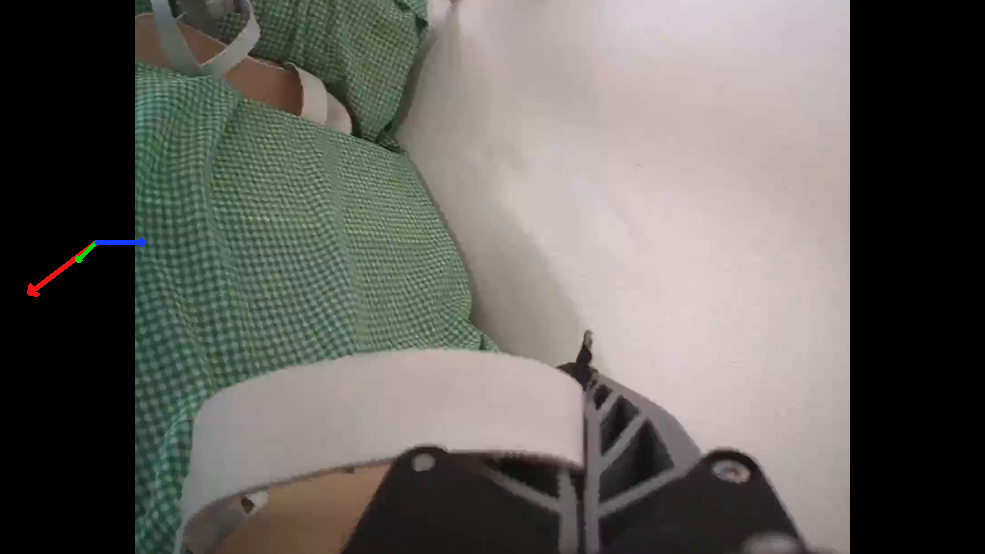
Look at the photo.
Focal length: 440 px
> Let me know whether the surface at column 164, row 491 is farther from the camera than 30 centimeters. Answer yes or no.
no
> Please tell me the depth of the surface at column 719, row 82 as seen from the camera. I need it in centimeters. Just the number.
35
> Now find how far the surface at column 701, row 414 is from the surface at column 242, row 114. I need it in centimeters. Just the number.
47
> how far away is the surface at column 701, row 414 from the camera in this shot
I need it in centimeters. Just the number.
35
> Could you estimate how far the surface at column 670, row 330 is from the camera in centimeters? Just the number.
37
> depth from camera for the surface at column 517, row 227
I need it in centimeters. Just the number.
48
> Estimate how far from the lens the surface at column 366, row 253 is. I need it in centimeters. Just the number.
40
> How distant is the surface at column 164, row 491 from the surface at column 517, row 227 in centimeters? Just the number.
38
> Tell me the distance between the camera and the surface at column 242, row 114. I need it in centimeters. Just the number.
37
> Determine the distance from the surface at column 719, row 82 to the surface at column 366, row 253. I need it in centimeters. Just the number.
35
